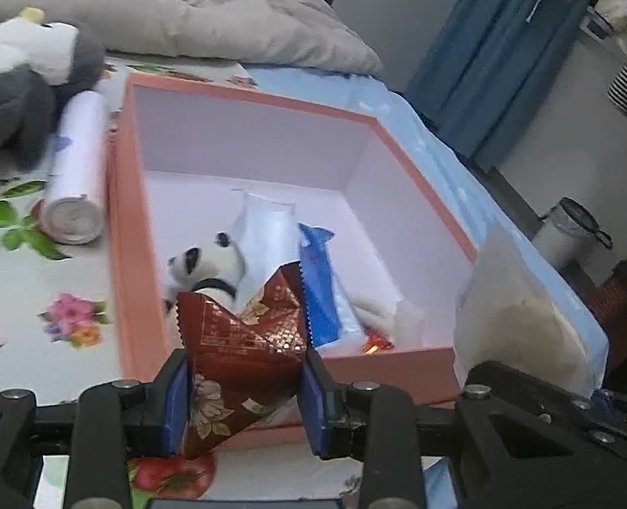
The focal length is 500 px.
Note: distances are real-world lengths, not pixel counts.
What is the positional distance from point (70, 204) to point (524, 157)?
7.880 feet

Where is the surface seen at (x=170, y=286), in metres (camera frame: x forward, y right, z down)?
(0.434, -0.126, 0.029)

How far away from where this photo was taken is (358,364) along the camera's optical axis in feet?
1.03

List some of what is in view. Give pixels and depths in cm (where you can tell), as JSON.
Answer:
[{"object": "dark red foil snack packet", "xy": [242, 348], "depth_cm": 13.8}, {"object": "small panda plush", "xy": [201, 267], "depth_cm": 40.0}, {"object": "salmon-pink box", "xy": [127, 254]}, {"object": "blue packet", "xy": [325, 288], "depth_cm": 42.6}, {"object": "white cylinder", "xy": [77, 167], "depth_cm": 42.5}, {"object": "clear bag", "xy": [268, 241]}]

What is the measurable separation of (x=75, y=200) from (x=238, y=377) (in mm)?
332

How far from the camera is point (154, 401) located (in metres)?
0.10

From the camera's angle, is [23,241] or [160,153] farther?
[160,153]

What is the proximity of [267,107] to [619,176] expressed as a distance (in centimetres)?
204.5

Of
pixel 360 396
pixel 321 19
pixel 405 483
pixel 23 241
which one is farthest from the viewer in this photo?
pixel 321 19

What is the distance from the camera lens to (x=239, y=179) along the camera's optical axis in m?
0.60

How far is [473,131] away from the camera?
2379 mm

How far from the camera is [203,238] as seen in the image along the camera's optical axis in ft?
1.67

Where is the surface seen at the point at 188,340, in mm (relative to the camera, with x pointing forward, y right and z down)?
(137, -35, 24)

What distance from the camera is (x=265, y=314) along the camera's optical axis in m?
0.15

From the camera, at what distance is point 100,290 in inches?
16.11

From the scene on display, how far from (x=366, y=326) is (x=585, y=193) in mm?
2097

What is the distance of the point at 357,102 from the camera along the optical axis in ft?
3.05

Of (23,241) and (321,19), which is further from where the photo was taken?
(321,19)
